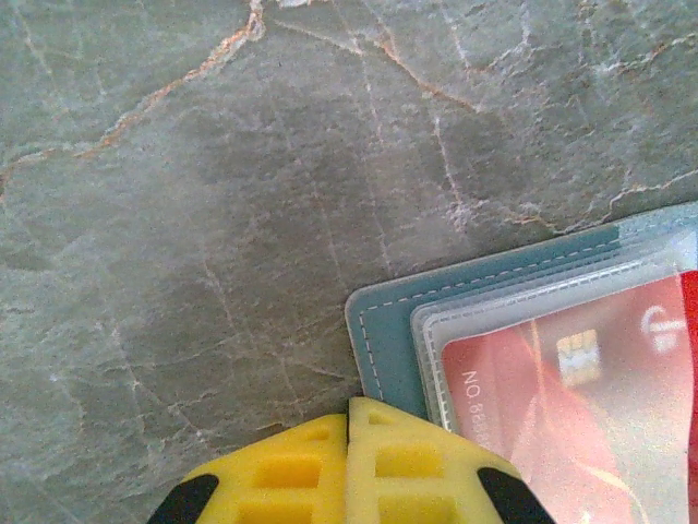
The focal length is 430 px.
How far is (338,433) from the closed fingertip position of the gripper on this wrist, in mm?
19

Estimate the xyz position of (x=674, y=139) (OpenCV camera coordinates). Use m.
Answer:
(0.069, -0.026, 0.089)

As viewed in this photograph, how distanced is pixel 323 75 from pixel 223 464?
6.8 centimetres

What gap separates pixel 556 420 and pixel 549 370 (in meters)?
0.012

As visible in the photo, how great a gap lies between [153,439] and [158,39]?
77 mm

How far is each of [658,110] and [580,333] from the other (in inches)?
1.92

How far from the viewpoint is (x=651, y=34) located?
8.4 centimetres

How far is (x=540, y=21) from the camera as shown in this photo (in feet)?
0.263

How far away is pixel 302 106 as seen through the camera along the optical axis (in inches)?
3.07

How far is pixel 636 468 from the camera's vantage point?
93mm

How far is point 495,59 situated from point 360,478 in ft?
0.252

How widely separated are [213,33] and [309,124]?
0.022 m

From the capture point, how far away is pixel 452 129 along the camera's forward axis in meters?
0.083

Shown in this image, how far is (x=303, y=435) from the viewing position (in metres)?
0.076

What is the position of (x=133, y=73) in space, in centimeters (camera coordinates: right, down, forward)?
(-3.6, -3.2, 7.3)

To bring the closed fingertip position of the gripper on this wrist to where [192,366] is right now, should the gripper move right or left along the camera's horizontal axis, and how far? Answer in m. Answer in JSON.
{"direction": "left", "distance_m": 0.032}

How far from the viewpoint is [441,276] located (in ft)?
0.288

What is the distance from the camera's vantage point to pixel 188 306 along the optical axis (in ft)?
0.274

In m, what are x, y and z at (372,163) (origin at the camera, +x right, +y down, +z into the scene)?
(0.005, -0.019, 0.082)

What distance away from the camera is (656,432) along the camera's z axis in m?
0.090

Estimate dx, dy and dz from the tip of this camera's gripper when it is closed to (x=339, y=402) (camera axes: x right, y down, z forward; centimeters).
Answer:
(-0.2, -0.5, -0.1)
